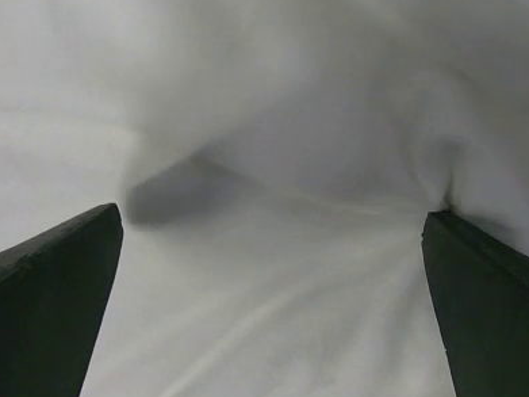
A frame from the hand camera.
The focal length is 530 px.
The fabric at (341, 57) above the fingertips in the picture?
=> Yes.
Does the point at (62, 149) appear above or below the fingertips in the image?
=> The point at (62, 149) appears above the fingertips in the image.
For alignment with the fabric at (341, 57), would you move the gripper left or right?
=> To center on the fabric at (341, 57), the arm must translate right.
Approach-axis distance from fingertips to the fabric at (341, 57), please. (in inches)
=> Along where the gripper points, the separation between its tips and the fabric at (341, 57) is 0.7 in.
